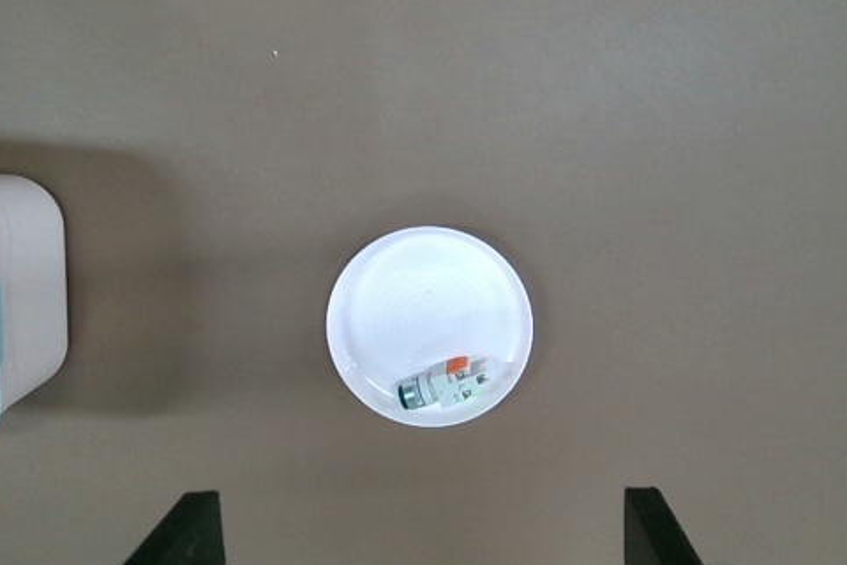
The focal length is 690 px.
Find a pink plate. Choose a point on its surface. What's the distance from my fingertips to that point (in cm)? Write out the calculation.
Where the fingertips would meet: at (423, 500), depth ≈ 16.4 cm
Pink plate: at (413, 288), depth ≈ 61.0 cm
Ahead = object depth - fingertip depth = 61.0 - 16.4 = 44.6 cm
Right of the fingertips ≈ -3.8 cm
Down from the fingertips ≈ -2.7 cm
Total distance = sqrt(ahead^2 + right^2 + down^2) = sqrt(44.6^2 + (-3.8)^2 + (-2.7)^2) = 44.8 cm
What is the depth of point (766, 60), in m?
0.579
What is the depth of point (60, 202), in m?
0.616
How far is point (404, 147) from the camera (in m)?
0.601
